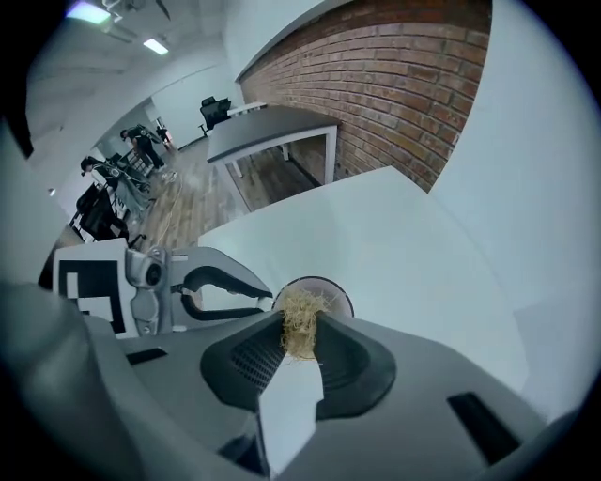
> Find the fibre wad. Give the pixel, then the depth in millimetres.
(x=301, y=312), 101 millimetres
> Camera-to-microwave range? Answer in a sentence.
I can't see the microwave here.
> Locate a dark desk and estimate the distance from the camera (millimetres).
(x=273, y=128), 676 millimetres
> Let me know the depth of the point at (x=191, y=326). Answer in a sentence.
Its depth is about 98 millimetres.
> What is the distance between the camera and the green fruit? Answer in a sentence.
I can't answer that: there isn't a green fruit in the photo.
